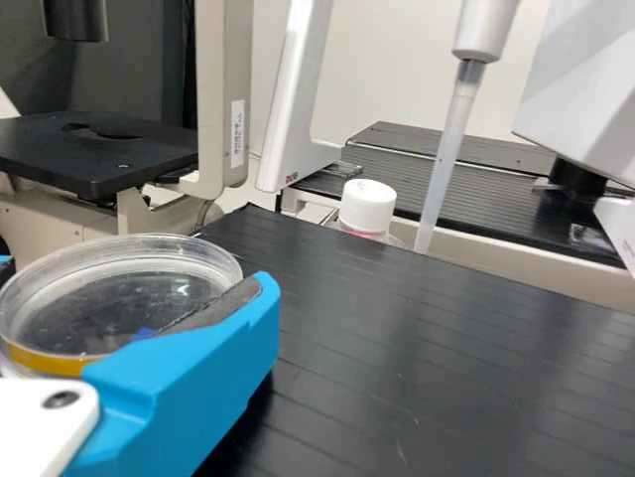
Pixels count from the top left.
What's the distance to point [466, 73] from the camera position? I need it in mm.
Point [466, 73] sits 312mm from the camera.
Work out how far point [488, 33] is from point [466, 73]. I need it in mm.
Point [466, 73] lies at a distance from point [488, 33] of about 27mm.
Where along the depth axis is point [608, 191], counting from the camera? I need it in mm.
The range from the camera to point [608, 191] is 496mm.
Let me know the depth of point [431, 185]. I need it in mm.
Seen from the camera, point [431, 185] lies at a depth of 335mm.
